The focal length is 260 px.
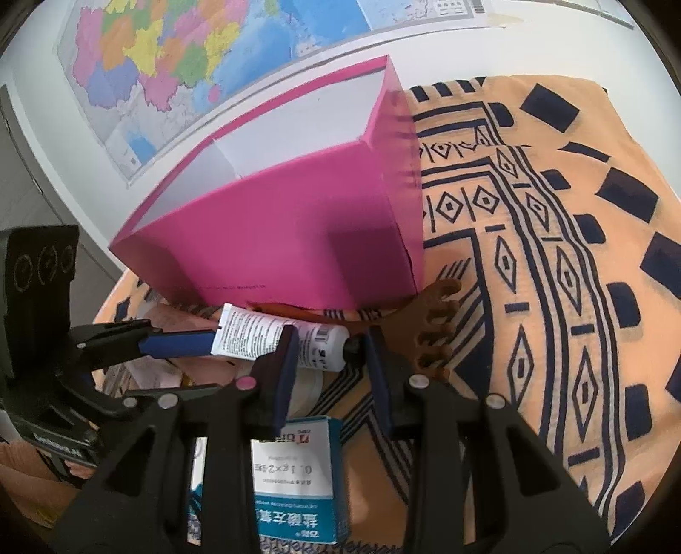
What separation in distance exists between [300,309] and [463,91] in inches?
11.52

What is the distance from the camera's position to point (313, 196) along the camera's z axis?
3.92 inches

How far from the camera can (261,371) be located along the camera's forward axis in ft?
0.280

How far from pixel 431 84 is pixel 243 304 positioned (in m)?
0.336

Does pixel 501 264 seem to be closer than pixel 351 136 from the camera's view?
Yes

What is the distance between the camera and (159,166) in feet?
1.686

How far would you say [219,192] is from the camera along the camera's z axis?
0.109 metres

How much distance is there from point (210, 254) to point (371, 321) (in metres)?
0.107

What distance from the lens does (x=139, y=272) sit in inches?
8.88

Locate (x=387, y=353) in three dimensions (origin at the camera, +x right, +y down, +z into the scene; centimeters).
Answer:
(2.2, 3.4, 9.7)

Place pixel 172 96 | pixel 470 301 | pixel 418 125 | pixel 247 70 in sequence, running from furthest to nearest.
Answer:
1. pixel 172 96
2. pixel 247 70
3. pixel 418 125
4. pixel 470 301

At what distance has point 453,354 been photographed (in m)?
0.119

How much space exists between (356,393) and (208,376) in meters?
0.110

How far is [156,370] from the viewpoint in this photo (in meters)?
0.177

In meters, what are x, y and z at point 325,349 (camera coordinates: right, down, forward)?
(-0.002, 0.040, 0.125)

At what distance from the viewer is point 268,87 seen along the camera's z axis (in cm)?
32.0

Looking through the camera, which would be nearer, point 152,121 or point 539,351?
point 539,351

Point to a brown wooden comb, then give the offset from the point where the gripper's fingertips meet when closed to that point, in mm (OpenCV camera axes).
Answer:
(429, 324), offset (51, -7, -1)
